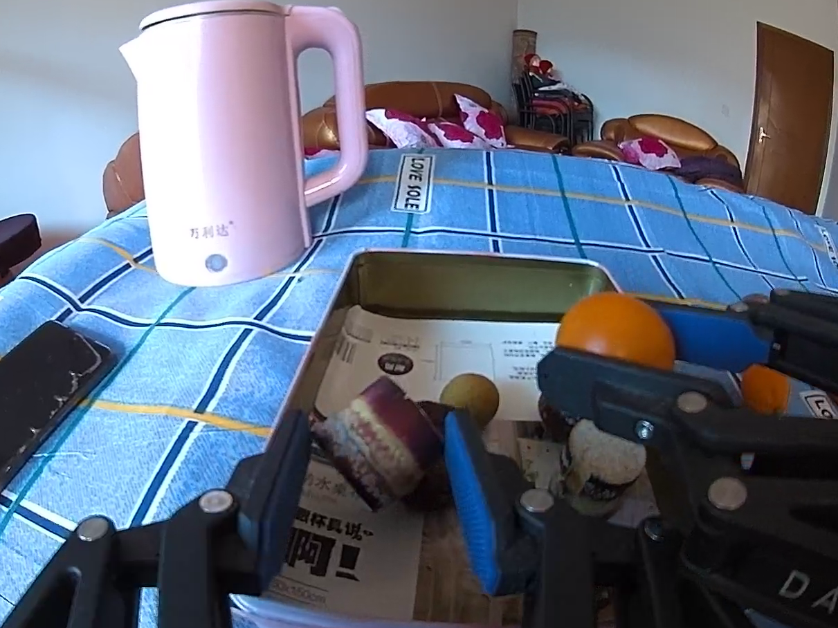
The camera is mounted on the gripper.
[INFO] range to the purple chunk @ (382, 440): 0.114 meters
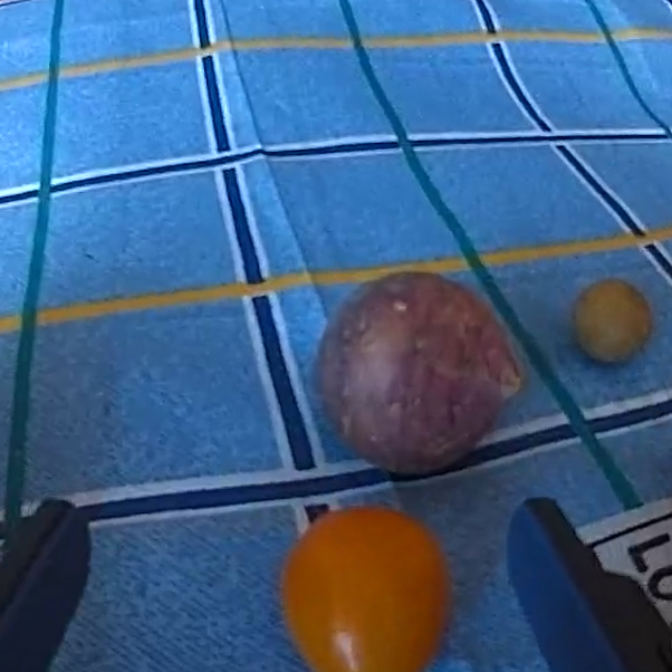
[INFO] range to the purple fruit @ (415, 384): 0.148 meters
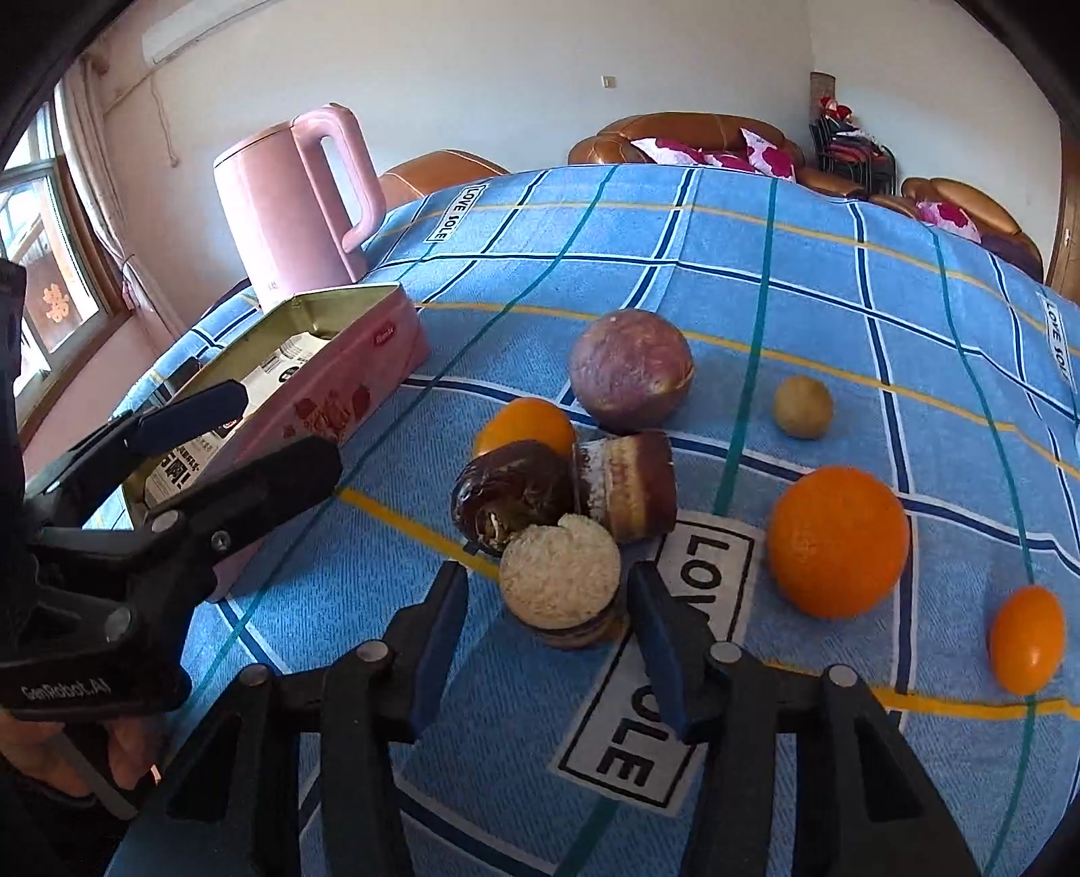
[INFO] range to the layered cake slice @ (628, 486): 0.117 meters
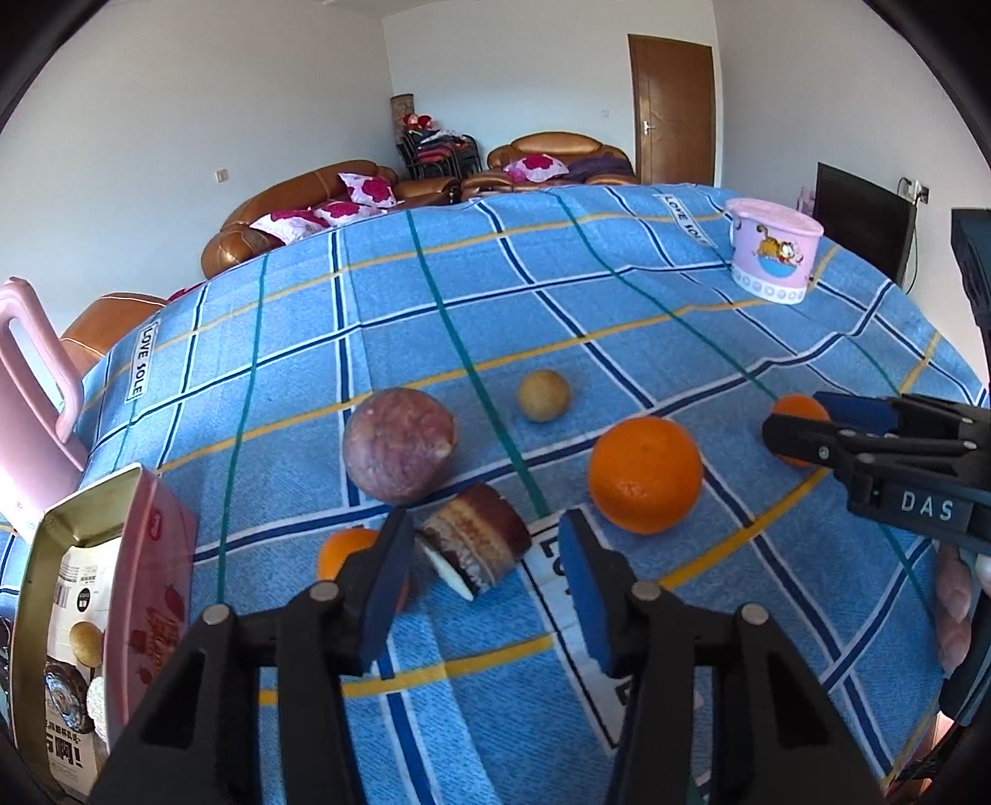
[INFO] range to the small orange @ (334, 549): 0.119 meters
